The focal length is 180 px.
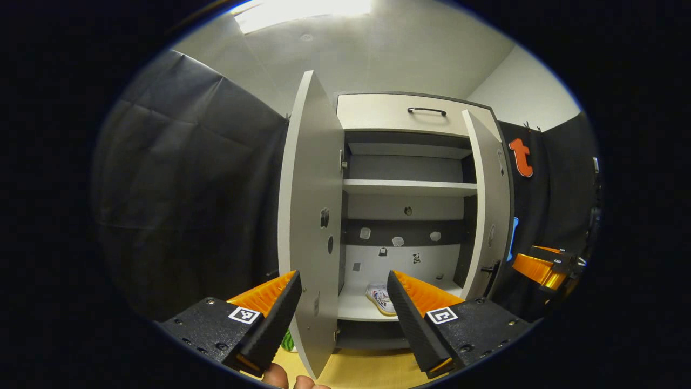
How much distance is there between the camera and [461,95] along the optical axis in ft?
5.052

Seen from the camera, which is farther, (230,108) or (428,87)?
(428,87)

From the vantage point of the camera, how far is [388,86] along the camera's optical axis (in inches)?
65.95

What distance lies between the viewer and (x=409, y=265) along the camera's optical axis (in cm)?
60.8

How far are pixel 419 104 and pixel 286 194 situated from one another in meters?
0.463

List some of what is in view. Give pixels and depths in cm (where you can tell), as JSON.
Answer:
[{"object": "white shoe", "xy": [381, 298], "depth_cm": 44.8}, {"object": "black handle", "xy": [426, 111], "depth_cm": 38.9}, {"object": "floor", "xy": [367, 370]}, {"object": "shoe cabinet", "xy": [410, 161], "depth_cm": 65.2}]

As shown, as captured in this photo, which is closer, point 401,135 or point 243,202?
point 401,135

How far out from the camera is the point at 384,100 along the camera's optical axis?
0.408 metres

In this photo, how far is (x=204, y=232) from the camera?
0.424 m

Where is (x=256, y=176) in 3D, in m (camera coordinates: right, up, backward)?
(-0.381, 0.097, -0.668)

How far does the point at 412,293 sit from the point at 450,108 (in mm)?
542

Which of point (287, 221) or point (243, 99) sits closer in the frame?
point (287, 221)

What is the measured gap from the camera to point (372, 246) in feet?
2.106

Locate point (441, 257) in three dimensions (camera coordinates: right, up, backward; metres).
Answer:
(0.392, -0.281, -0.589)

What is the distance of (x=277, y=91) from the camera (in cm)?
160.5

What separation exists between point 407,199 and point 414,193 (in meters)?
0.111

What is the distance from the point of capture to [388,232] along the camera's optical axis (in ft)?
2.098

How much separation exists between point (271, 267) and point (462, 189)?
86.9 cm
